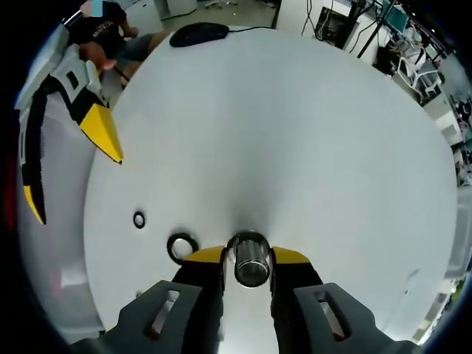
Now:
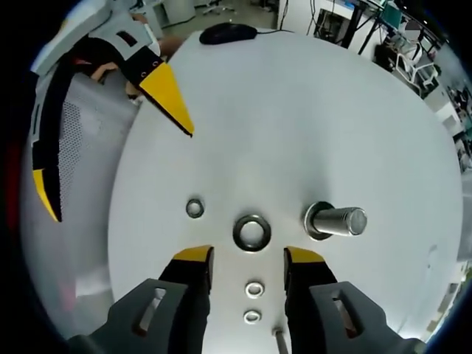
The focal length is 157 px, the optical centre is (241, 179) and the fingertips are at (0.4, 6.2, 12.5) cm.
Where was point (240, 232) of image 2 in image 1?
[171, 247]
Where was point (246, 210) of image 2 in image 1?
[179, 227]
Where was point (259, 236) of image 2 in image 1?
[189, 252]
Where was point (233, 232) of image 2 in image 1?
[167, 245]
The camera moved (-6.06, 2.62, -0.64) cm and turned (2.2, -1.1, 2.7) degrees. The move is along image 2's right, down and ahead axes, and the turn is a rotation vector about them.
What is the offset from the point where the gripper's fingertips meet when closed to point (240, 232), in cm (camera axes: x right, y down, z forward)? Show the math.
Match in image 1: (171, 247)
Lens distortion: too large to triangulate
Depth ≈ 14.0 cm
Right of the camera ≈ -0.1 cm
Down from the camera ≈ 4.9 cm
Offset = (right, down, depth) - fingertips = (-0.1, 4.9, 14.0) - (0.4, 6.2, 12.5) = (-0.5, -1.3, 1.5) cm
Would the fingertips close on that exact spot? maybe
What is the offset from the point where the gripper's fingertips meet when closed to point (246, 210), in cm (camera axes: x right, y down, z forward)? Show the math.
Match in image 1: (179, 227)
Lens distortion: too large to triangulate
Depth ≈ 14.5 cm
Right of the camera = (x - centre x) × depth / focal length = (246 - 241) × 14.5 / 157 = 0.5 cm
Down from the camera = (y - centre y) × depth / focal length = (210 - 179) × 14.5 / 157 = 2.9 cm
Offset = (right, down, depth) - fingertips = (0.5, 2.9, 14.5) - (0.4, 6.2, 12.5) = (0.1, -3.3, 2.0) cm
Would the fingertips close on that exact spot? no
